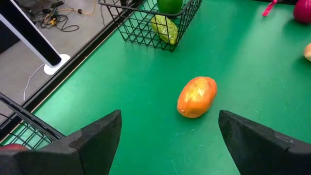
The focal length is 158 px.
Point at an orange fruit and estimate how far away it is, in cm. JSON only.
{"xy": [197, 96], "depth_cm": 27.0}
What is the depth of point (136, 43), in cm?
46.5
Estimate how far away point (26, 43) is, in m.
1.384
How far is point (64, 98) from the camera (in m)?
0.383
